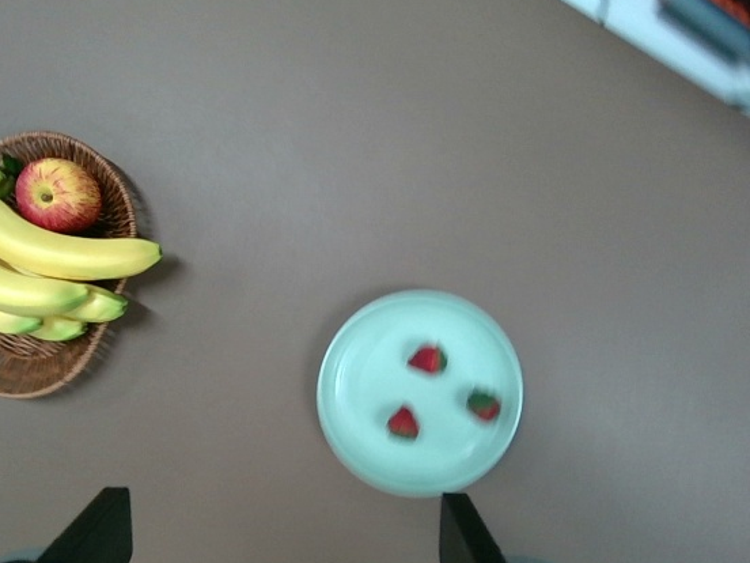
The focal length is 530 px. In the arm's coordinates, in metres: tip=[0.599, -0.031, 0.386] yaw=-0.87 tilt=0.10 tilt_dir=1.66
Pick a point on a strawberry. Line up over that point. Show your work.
Strawberry: pixel (428, 358)
Going straight down, the gripper lands at: (340, 372)
Gap right in the picture ≈ 0.088 m
Gap up in the picture ≈ 0.014 m
Picture right, in the arm's axes = (cos(yaw), sin(yaw)) = (cos(-0.87), sin(-0.87)) = (0.645, -0.764)
Picture up, in the arm's axes = (-sin(yaw), cos(yaw)) = (0.764, 0.645)
Move = gap right × picture right + gap up × picture up = 0.088 × (0.645, -0.764) + 0.014 × (0.764, 0.645) = (0.067, -0.058) m
New position = tip + move = (0.599, -0.031) + (0.067, -0.058) = (0.666, -0.089) m
Length of the move = √(0.067² + (-0.058)²) = 0.089 m
Already lined up (within 0.02 m)? 0.089 ≥ 0.02, so no
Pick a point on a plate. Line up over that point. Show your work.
Plate: pixel (367, 378)
Going straight down, the gripper lands at: (340, 372)
Gap right in the picture ≈ 0.027 m
Gap up in the picture ≈ -0.007 m
Picture right, in the arm's axes = (cos(yaw), sin(yaw)) = (cos(-0.87), sin(-0.87)) = (0.645, -0.764)
Picture up, in the arm's axes = (-sin(yaw), cos(yaw)) = (0.764, 0.645)
Move = gap right × picture right + gap up × picture up = 0.027 × (0.645, -0.764) + (-0.007) × (0.764, 0.645) = (0.012, -0.025) m
New position = tip + move = (0.599, -0.031) + (0.012, -0.025) = (0.611, -0.056) m
Length of the move = √(0.012² + (-0.025)²) = 0.028 m
Already lined up (within 0.02 m)? 0.028 ≥ 0.02, so no
